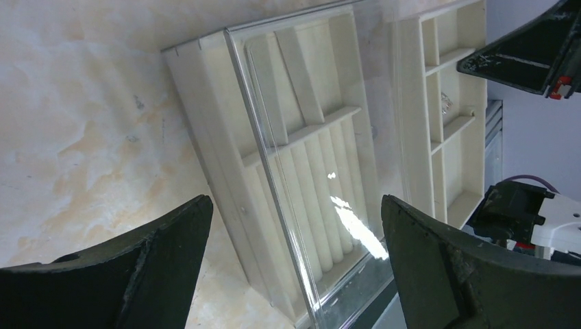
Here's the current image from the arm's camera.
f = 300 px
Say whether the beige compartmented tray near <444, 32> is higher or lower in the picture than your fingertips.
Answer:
higher
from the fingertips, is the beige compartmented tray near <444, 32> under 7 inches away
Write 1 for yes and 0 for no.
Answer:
0
